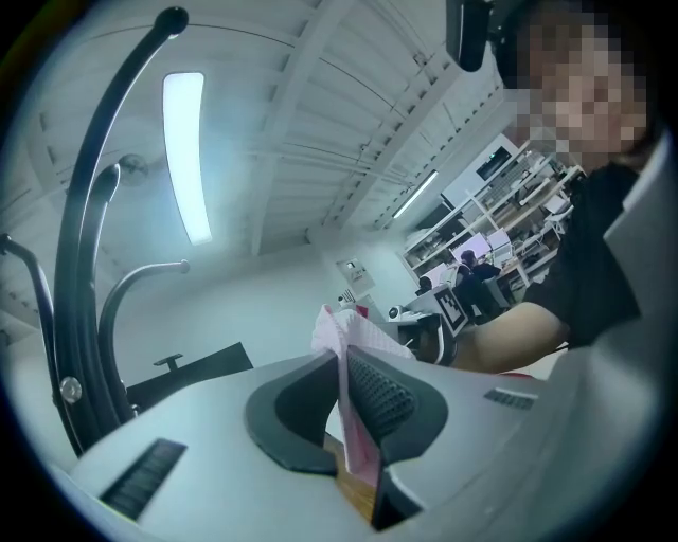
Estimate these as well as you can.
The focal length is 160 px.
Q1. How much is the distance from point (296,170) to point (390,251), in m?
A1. Approximately 2.62 metres

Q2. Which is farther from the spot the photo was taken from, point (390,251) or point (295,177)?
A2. Point (390,251)

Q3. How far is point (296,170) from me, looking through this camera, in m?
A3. Approximately 1.48 metres

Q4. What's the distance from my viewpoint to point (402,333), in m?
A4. Approximately 0.16 metres

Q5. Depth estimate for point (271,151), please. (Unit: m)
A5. Approximately 0.98 metres

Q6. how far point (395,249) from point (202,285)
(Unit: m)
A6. Approximately 3.65 metres

